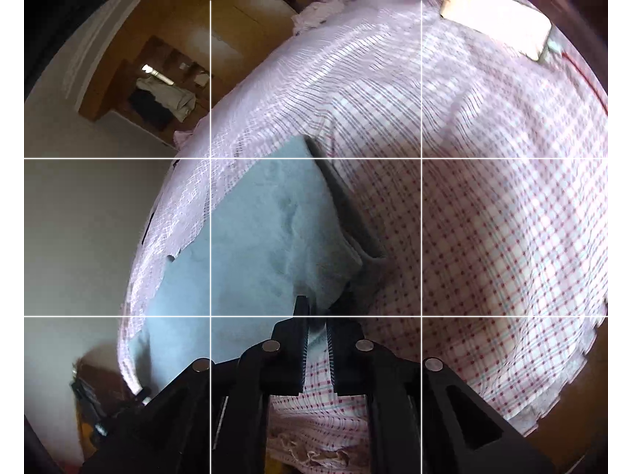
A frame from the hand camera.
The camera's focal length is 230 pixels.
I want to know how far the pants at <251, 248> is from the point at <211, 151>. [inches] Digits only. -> 15
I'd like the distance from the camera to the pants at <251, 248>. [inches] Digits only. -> 7
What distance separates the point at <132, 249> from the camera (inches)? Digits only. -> 64
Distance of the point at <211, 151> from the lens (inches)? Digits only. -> 17
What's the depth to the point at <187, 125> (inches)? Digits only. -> 104
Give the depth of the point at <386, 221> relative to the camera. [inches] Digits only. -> 5
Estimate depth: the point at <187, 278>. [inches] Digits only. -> 9
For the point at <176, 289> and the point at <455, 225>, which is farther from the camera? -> point at <176, 289>
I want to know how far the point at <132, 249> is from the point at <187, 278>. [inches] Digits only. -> 85
